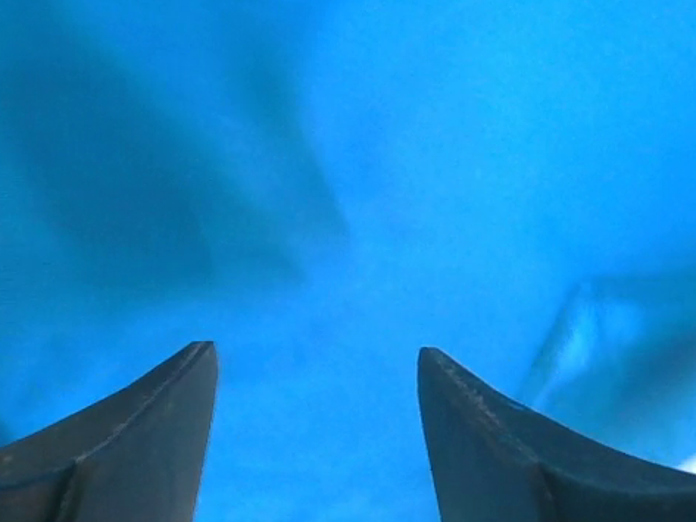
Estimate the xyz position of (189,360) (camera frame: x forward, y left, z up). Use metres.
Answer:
(0.125, 0.035, -0.022)

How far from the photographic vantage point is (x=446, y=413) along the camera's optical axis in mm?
114

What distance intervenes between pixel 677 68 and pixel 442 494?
14.1 centimetres

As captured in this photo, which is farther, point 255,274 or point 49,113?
point 255,274

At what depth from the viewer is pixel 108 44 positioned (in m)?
0.125

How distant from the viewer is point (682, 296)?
0.237m

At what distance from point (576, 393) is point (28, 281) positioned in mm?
219

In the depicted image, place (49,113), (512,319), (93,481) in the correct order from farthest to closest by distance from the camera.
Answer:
(512,319) > (49,113) > (93,481)

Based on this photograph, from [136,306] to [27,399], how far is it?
48mm

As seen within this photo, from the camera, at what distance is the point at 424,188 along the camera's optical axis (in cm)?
17.1

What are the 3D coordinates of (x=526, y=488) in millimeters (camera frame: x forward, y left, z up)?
(70, -22, -28)

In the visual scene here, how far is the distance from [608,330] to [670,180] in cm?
6.6

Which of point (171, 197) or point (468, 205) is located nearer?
point (171, 197)

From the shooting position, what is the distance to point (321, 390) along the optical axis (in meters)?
0.206

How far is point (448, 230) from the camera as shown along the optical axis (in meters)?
0.182

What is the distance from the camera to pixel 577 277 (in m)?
0.212

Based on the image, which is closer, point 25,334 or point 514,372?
point 25,334

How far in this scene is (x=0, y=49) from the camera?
0.119 metres

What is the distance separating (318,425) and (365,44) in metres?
0.138

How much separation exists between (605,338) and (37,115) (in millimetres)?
217

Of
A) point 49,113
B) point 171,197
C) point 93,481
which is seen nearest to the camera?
point 93,481

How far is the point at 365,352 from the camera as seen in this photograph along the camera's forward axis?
0.202 m

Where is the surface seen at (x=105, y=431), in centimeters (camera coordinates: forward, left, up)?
(8.5, 3.7, -2.6)
